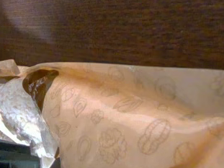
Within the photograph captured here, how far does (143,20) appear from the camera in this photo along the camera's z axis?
0.272 feet

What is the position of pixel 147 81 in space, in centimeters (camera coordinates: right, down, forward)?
(1.2, -0.1, 8.2)

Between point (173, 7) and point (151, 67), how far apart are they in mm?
20

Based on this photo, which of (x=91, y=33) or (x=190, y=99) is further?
(x=91, y=33)

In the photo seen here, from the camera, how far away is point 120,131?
2.88 inches

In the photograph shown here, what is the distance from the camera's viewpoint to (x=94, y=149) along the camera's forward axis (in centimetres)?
7.5

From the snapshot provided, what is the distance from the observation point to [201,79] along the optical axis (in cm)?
7.1

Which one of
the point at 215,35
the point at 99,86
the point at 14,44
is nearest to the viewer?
the point at 215,35

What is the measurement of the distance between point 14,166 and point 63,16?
83 mm

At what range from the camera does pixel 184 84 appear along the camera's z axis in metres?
0.07

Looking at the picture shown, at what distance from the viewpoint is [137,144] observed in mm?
69

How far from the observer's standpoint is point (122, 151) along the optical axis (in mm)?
70

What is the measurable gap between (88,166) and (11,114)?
6.6 cm

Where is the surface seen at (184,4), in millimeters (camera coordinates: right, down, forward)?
(22, -24, 72)

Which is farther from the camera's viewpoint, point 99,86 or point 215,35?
point 99,86

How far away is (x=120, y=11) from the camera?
0.290 feet
